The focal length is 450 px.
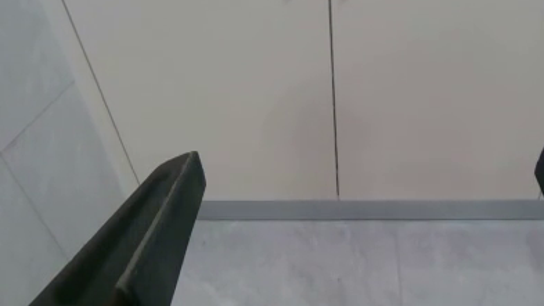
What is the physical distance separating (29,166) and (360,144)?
1.790 ft

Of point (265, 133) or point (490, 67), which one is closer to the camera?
point (490, 67)

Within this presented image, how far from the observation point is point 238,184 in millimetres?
957

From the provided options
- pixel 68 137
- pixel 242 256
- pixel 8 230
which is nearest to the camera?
pixel 8 230

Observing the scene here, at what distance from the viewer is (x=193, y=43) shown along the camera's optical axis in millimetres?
773

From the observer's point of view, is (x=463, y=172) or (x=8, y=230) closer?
(x=8, y=230)

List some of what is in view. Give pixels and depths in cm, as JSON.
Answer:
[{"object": "pale double cabinet doors", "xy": [334, 54], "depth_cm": 75.2}, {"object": "grey tiled floor", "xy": [355, 303], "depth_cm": 86.3}]

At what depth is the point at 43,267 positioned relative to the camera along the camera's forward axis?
732 millimetres

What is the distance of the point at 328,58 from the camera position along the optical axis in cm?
75.9

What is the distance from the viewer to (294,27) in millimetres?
732

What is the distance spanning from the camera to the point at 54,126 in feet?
2.553

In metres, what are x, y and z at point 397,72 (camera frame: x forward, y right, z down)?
(0.754, 0.215, -0.137)

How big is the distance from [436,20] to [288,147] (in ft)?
1.168

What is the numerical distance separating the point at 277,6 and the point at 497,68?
0.378 meters

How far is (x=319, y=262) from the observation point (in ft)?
3.139

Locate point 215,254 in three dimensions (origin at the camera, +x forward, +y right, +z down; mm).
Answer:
(1013, -123, 225)

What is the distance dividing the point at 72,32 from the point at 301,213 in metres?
0.573

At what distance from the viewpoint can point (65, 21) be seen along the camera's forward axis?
2.543 feet
